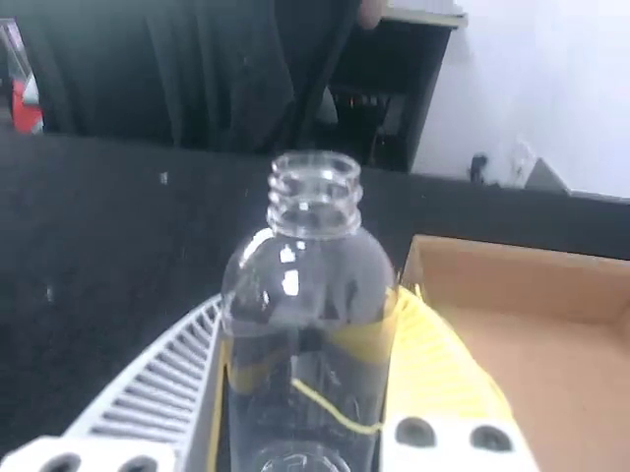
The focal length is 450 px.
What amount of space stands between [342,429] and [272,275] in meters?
0.038

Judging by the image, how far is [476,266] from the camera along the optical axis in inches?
12.46

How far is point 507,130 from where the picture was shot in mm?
1649

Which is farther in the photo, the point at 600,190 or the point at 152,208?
the point at 600,190

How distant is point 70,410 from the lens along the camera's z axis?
238 mm

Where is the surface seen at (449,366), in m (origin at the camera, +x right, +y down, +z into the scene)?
(0.032, 0.030, 0.098)

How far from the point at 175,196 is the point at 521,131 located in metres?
1.544

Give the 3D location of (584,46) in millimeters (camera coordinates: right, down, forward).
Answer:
(802, -527, 1281)

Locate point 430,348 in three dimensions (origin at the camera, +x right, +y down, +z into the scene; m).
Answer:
(0.029, 0.027, 0.104)

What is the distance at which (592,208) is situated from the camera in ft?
1.618

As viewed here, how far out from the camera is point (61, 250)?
1.140 feet

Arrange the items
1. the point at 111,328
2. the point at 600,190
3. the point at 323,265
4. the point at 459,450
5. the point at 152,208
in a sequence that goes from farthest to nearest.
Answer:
the point at 600,190
the point at 152,208
the point at 111,328
the point at 323,265
the point at 459,450

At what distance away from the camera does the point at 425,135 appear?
1.685 metres

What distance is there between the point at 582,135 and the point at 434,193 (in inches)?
41.20

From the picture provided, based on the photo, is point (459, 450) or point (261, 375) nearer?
point (459, 450)

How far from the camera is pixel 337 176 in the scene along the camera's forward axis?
0.103 meters

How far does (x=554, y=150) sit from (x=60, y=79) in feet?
4.499

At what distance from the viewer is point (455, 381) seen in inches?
3.68

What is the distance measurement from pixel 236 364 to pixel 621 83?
4.452 feet

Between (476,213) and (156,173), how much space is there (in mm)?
333

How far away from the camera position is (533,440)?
249 mm

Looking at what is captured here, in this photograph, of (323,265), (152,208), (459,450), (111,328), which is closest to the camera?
(459,450)

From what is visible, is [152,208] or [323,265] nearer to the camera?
[323,265]
